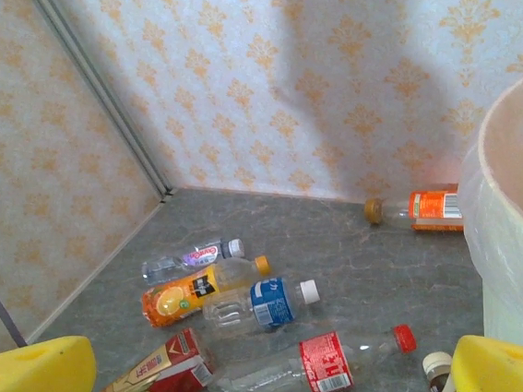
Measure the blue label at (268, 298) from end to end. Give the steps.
Actual span ≈ 6.3 cm
Opposite edges: (263, 280), (277, 325)
Apparent span = √((277 − 263)² + (325 − 280)²) = 47 px
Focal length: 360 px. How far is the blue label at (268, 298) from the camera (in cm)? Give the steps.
Depth = focal length × actual span / apparent span = 360 × 6.3 / 47 = 48.3 cm
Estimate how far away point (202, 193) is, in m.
0.860
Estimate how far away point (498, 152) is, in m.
0.224
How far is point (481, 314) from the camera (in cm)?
43.7
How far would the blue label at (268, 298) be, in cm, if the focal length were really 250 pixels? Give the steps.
Depth = focal length × actual span / apparent span = 250 × 6.3 / 47 = 33.5 cm
